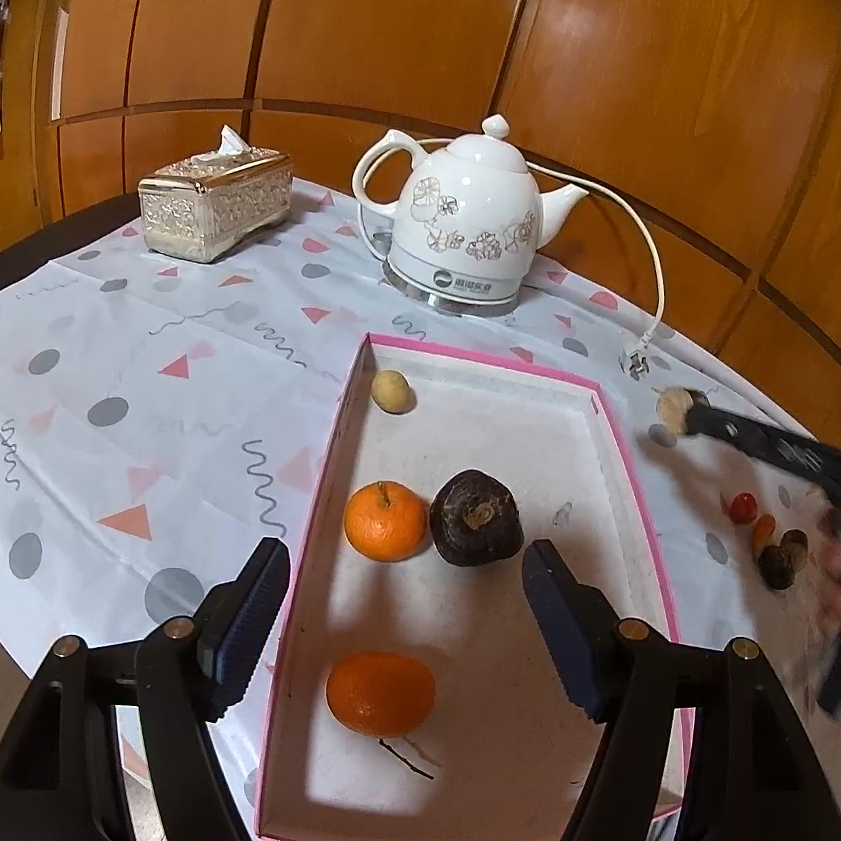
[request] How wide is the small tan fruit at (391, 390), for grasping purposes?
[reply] Looks like 2.7 centimetres.
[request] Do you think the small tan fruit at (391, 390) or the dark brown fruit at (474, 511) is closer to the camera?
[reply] Going with the dark brown fruit.
